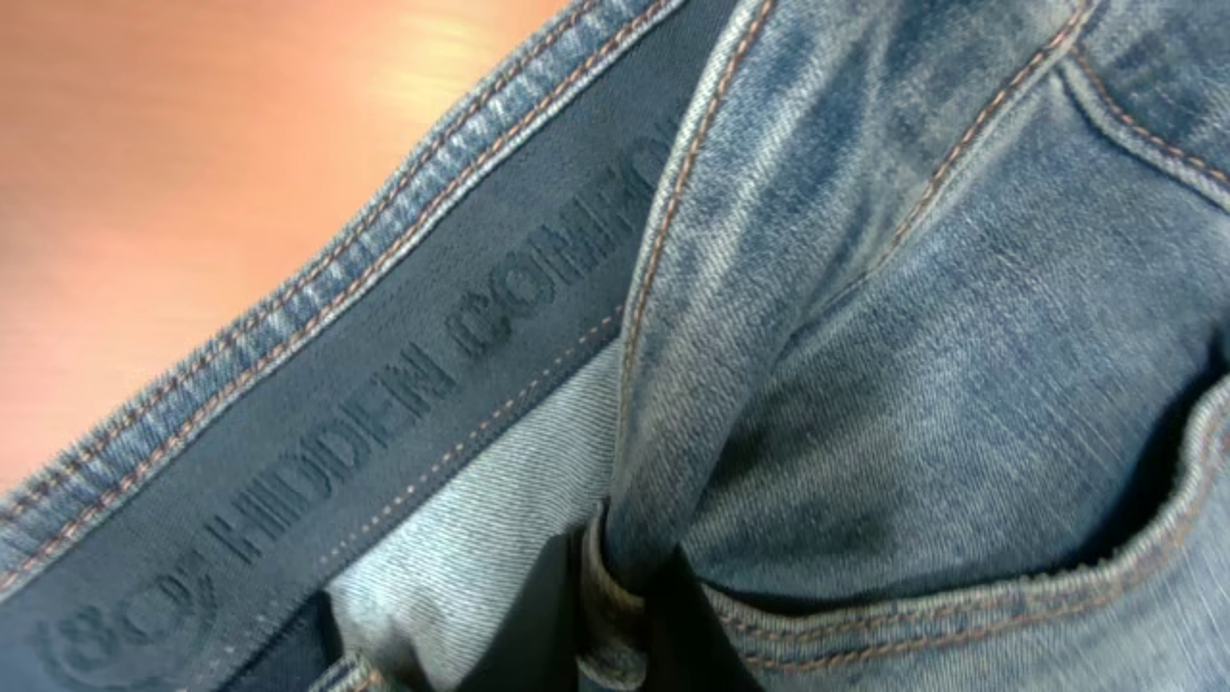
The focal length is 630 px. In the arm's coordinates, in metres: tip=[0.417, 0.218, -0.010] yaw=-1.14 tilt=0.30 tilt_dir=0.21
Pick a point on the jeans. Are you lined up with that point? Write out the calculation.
Jeans: pixel (762, 308)
Going straight down, the gripper lands at: (610, 568)
Error right in the picture ≈ 0.022 m
Error up in the picture ≈ 0.040 m
Picture right, in the arm's axes = (cos(yaw), sin(yaw)) = (cos(-1.14), sin(-1.14)) = (0.418, -0.909)
Picture up, in the arm's axes = (-sin(yaw), cos(yaw)) = (0.909, 0.418)
Move = error right × picture right + error up × picture up = 0.022 × (0.418, -0.909) + 0.040 × (0.909, 0.418) = (0.046, -0.003) m
New position = tip + move = (0.417, 0.218) + (0.046, -0.003) = (0.463, 0.215) m
Length of the move = √(0.046² + (-0.003)²) = 0.046 m
Lined up (within 0.02 m)? 0.046 ≥ 0.02, so no
